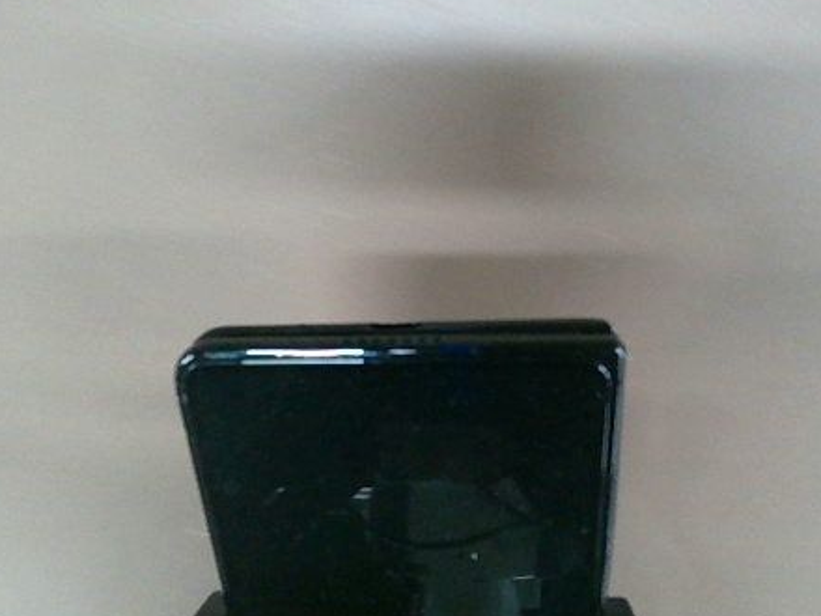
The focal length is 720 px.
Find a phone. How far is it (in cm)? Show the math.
Pixel: (407, 478)
Edge pixels: (219, 569), (607, 561)
Size in pixels = √((607 − 219)² + (569 − 561)²) = 388 px
Real size ≈ 7.0 cm
Distance from the camera = focal length × real size ÷ size in pixels = 720 × 7.0 ÷ 388 = 13.0 cm
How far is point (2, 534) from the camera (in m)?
0.259
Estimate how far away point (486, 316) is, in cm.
21.1
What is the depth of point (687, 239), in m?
0.197
